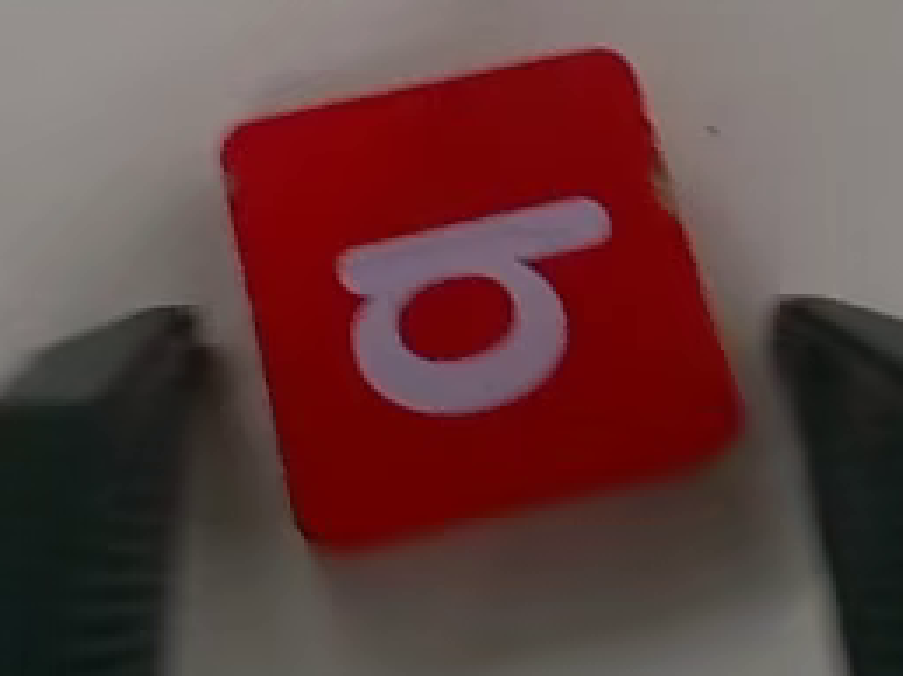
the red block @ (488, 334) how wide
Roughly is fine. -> It's about 3 centimeters across.
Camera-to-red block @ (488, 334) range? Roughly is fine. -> Roughly 10 centimeters.
